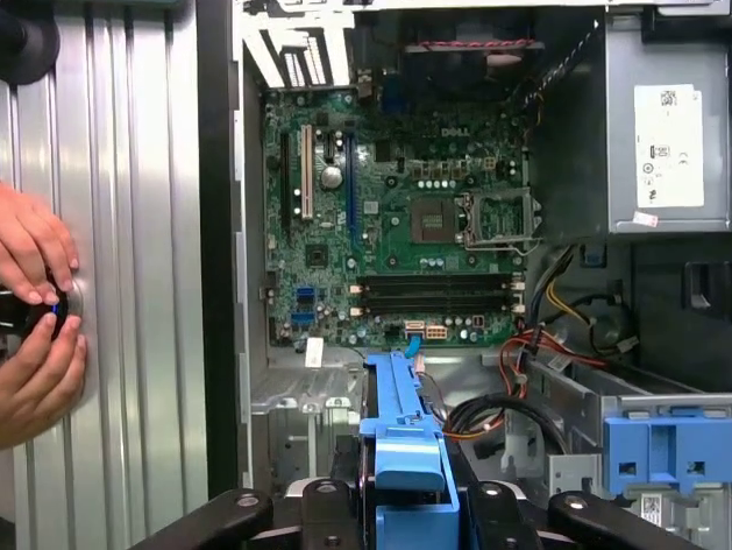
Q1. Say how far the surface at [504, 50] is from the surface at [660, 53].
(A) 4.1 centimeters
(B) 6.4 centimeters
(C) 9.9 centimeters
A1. C

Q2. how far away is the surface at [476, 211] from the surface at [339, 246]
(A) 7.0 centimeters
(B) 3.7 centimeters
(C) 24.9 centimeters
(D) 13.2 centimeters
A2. D

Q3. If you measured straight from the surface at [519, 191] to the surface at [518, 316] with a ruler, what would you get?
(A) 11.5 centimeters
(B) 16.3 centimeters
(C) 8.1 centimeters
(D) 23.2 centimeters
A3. A

